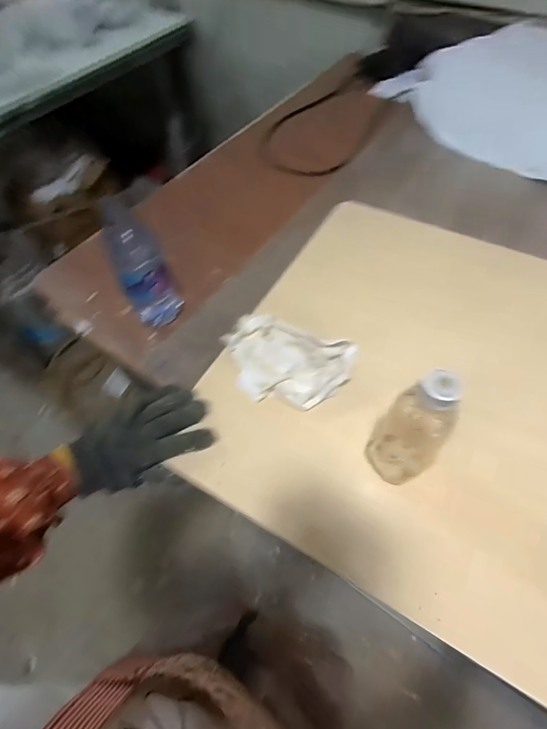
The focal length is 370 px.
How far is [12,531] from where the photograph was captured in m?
0.330

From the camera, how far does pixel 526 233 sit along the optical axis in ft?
2.094

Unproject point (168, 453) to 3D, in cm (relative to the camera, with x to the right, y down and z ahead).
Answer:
(-11.8, 10.0, 41.3)

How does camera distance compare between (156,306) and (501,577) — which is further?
(501,577)

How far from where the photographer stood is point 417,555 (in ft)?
2.348

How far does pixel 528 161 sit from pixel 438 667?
3.879 feet

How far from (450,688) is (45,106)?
1903 mm

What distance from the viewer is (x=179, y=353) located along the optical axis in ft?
1.694

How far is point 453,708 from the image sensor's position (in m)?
0.888

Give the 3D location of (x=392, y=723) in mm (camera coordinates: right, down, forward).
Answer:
(291, 882, 902)

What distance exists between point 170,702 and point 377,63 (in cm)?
129.4

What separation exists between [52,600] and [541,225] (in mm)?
1419

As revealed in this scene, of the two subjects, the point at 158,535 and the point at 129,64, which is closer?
the point at 158,535

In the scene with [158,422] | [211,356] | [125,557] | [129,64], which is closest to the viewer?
[158,422]

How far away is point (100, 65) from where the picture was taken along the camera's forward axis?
1151mm

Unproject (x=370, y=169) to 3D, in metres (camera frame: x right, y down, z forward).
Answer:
(0.189, -0.380, 0.716)

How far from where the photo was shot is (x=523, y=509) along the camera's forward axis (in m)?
0.654

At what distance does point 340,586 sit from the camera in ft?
3.546

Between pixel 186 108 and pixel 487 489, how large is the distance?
1660mm

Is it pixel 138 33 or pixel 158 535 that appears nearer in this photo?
pixel 158 535

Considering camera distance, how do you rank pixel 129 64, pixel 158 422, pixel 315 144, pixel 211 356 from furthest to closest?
1. pixel 129 64
2. pixel 315 144
3. pixel 211 356
4. pixel 158 422

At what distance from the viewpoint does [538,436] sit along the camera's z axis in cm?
65.2

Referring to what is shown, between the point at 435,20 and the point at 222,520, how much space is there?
1480mm
